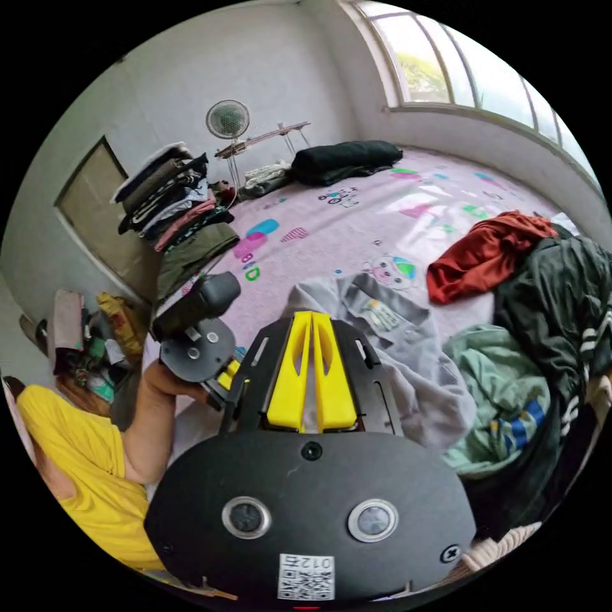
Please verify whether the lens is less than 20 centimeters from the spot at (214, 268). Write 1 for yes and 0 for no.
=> 0
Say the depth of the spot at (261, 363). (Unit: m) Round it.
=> About 0.08 meters
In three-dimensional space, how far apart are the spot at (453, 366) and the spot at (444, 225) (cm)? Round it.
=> About 35 centimeters
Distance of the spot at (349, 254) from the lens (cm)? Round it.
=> About 35 centimeters
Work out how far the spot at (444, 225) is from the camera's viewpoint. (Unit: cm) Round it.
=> About 33 centimeters
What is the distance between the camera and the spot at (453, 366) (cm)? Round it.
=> About 17 centimeters
